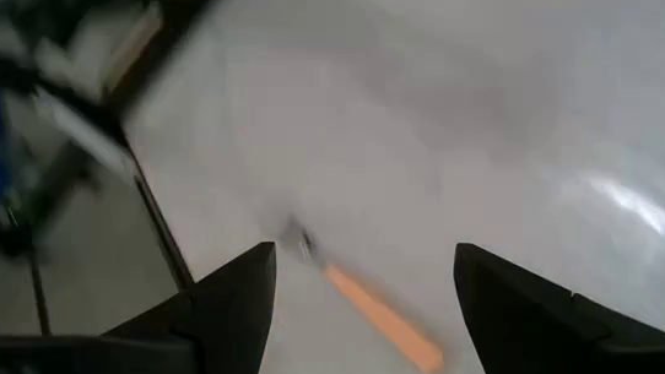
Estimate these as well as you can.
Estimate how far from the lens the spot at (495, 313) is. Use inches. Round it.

about 3 in

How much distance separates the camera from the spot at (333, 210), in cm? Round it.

about 34 cm

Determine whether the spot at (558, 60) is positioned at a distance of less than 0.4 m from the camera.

yes

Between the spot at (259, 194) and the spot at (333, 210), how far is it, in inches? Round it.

about 4 in

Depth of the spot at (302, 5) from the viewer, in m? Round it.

about 0.45 m

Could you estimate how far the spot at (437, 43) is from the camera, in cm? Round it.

about 34 cm

